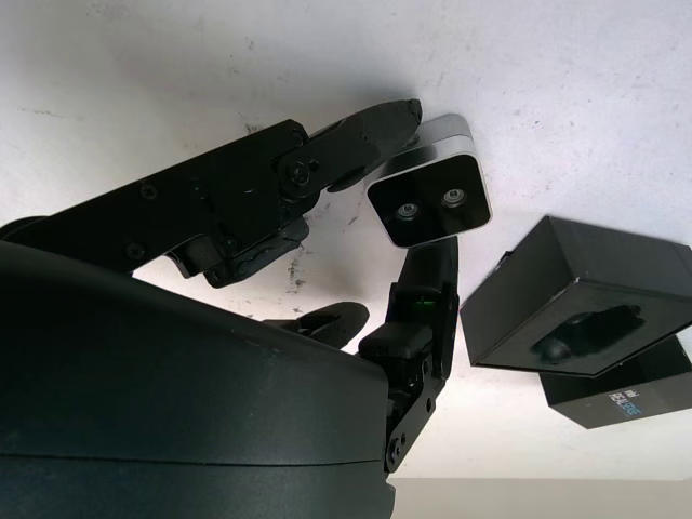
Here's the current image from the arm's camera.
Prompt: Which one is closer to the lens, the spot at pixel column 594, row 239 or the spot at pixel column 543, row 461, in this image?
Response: The spot at pixel column 594, row 239

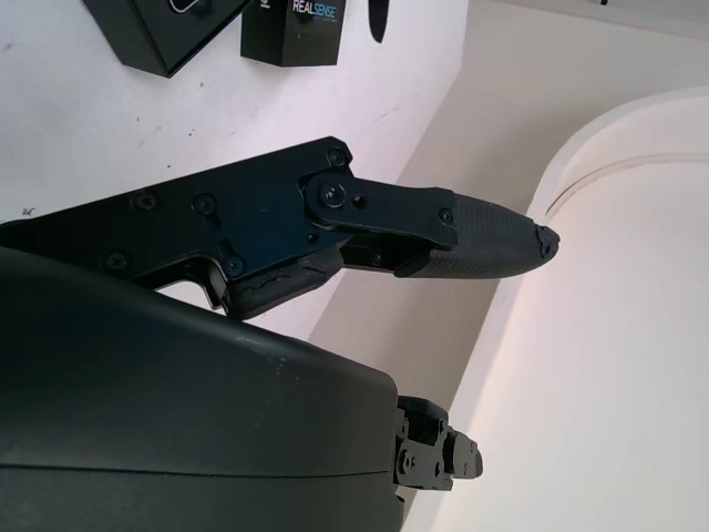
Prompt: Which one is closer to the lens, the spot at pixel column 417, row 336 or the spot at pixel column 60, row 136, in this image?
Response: The spot at pixel column 60, row 136

